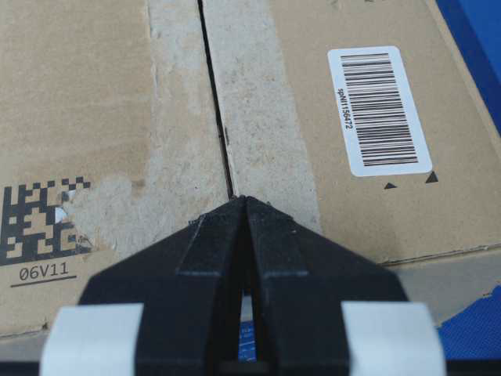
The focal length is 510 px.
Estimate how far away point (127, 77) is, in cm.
19.6
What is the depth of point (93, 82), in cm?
19.4
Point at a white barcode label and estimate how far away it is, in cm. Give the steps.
Position in the image: (385, 141)
Endpoints: (341, 119), (414, 104)
Size in the image = sqrt((414 - 341)^2 + (119 - 104)^2) = 75 px
Actual size ≈ 2.8 cm
Distance = focal length * actual size / size in the image = 510 * 2.8 / 75 = 19.0 cm
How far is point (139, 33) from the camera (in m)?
0.206
